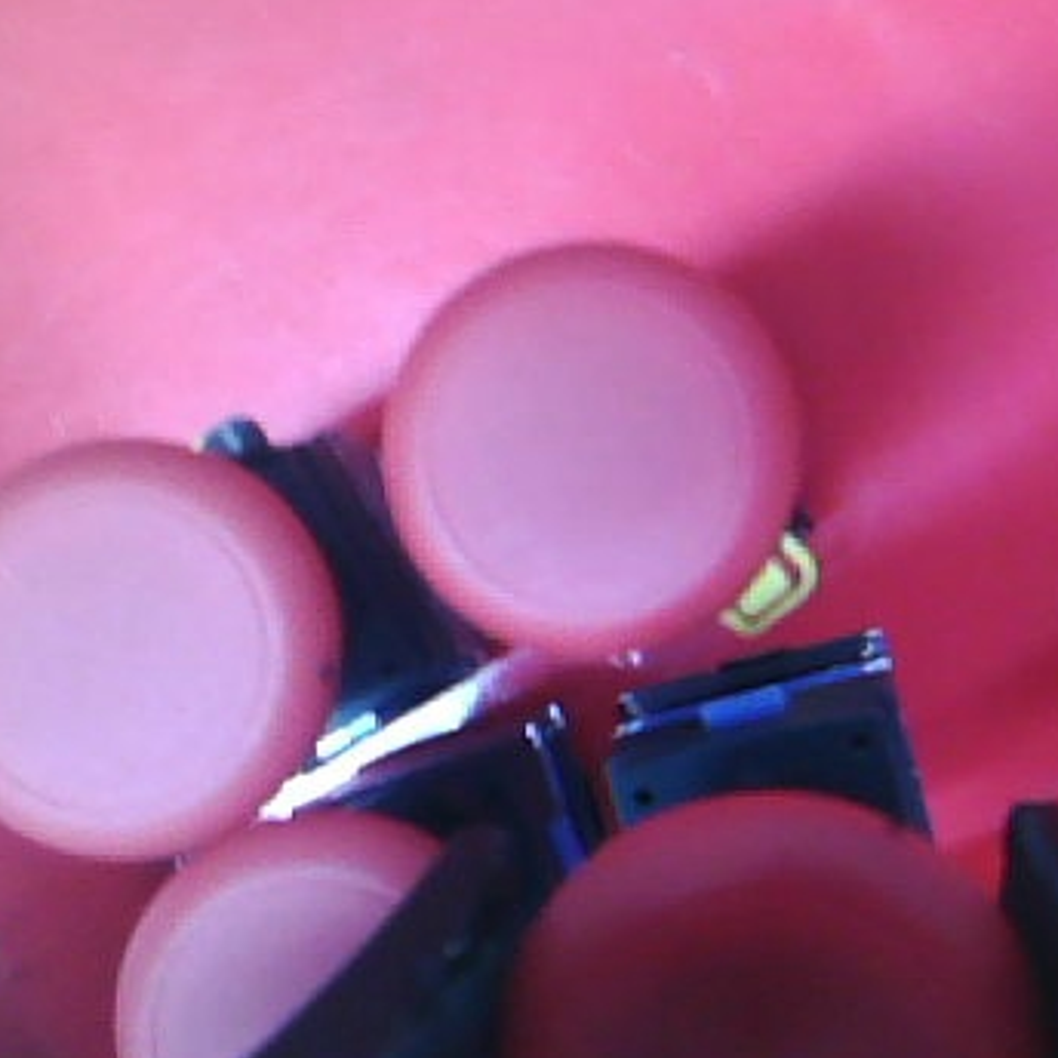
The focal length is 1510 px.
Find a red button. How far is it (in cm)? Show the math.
Location: (776, 1050)
Edge pixels: (505, 1045), (1044, 1045)
Span in the image = 1044 - 505 = 539 px
Real span: about 3.4 cm
Distance = focal length * real span / span in the image = 1510 * 3.4 / 539 = 9.5 cm
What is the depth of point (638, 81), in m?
0.212
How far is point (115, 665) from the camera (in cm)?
13.7
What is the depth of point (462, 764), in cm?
17.6
